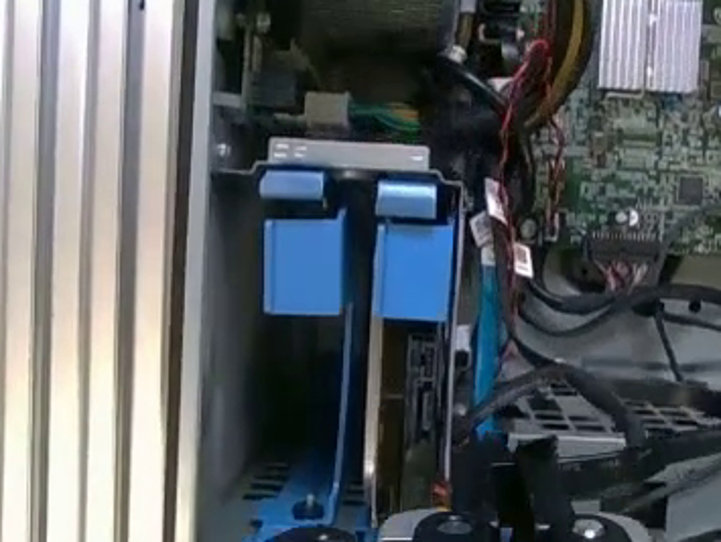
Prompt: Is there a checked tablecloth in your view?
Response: No, there isn't one.

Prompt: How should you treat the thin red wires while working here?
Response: Avoid snagging or pulling them.

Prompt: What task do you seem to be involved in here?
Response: I seem to be working inside an open computer, perhaps to remove or insert a drive.

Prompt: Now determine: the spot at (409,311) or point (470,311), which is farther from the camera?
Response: point (470,311)

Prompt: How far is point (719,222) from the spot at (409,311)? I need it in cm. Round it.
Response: 20

